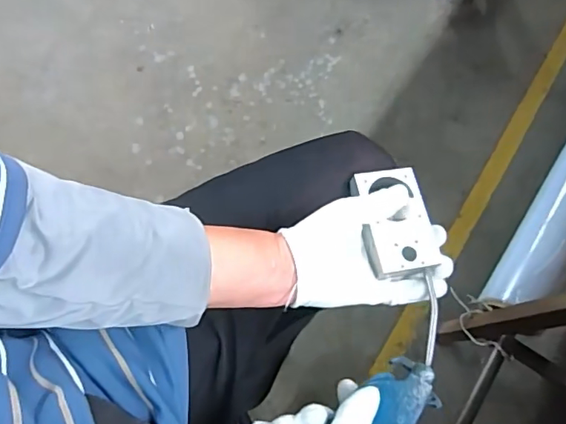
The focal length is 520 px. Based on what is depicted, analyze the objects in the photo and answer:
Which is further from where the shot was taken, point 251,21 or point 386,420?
point 251,21

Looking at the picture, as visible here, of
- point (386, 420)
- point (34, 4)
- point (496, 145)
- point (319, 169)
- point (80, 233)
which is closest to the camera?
point (80, 233)

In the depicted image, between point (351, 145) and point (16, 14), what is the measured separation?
1.035m

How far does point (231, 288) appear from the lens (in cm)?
40.4

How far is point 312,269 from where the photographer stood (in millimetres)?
450

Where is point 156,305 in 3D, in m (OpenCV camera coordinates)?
(-0.089, 0.066, 0.363)

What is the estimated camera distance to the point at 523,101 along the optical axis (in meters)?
1.087

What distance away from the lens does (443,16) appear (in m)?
1.150

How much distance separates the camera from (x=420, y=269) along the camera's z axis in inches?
18.65

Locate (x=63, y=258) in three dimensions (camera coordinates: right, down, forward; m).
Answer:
(-0.137, 0.029, 0.322)

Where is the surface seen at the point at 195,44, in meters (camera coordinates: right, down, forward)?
(-0.198, -0.379, 1.163)

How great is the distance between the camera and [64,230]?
0.325 meters

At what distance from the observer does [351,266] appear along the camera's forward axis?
462 millimetres

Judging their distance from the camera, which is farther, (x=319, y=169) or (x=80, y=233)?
(x=319, y=169)

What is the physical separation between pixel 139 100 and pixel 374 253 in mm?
836

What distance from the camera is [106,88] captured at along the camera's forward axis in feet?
3.800

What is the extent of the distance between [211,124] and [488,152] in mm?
591

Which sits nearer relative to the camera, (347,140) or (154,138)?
(347,140)

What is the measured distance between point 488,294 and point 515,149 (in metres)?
0.387

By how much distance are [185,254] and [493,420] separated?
2.612 feet

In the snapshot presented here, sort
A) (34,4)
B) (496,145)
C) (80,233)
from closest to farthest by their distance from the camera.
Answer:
(80,233), (496,145), (34,4)

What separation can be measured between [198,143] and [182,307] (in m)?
0.771

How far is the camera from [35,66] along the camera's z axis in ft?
3.847
